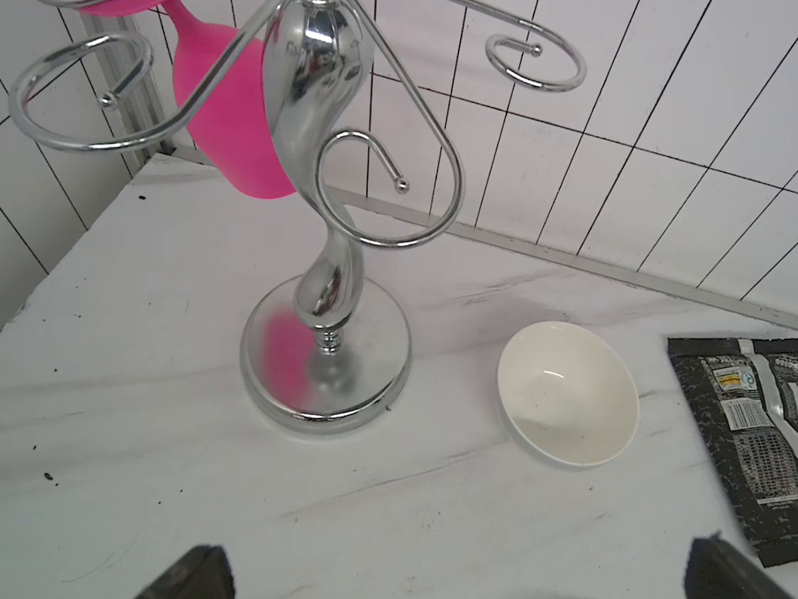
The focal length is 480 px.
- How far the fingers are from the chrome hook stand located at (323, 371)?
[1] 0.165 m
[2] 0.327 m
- [2] 0.327 m
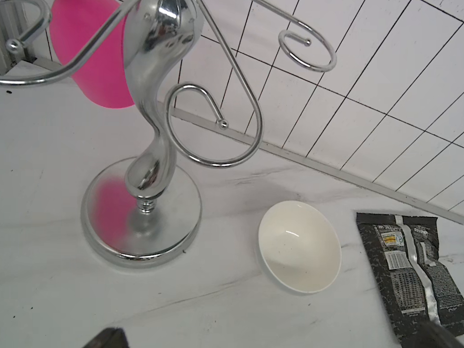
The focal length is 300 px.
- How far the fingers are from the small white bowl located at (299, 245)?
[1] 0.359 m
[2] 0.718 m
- [1] 0.359 m
